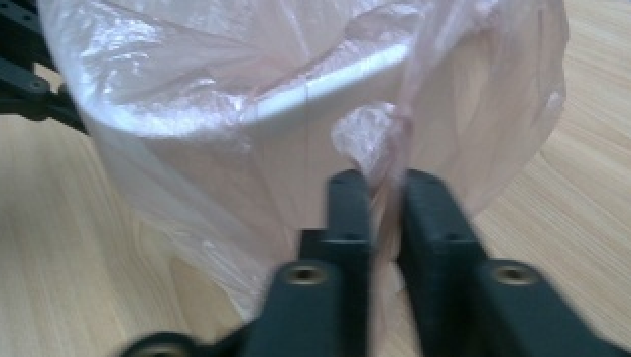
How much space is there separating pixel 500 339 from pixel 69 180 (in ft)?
1.085

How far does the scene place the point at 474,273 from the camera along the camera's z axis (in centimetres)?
7.1

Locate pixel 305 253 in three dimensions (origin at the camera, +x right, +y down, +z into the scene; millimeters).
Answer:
(-2, 13, 77)

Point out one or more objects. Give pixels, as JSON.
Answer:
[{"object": "bag", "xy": [371, 132]}]

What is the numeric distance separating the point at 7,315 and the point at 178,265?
0.312 ft

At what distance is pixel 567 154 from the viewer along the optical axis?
0.922 feet

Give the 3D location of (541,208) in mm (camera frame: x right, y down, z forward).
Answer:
(136, 18, 255)

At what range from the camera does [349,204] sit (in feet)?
0.283

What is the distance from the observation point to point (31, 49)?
23.7 cm

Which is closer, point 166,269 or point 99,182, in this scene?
point 166,269

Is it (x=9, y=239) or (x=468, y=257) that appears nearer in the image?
(x=468, y=257)

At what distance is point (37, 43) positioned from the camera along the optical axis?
0.233 m

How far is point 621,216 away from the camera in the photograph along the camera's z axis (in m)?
0.244

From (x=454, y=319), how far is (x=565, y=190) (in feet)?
0.751

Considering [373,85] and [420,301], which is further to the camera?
[373,85]

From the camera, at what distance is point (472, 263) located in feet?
0.243

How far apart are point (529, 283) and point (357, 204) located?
0.112 feet

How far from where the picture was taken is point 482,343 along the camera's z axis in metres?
0.066
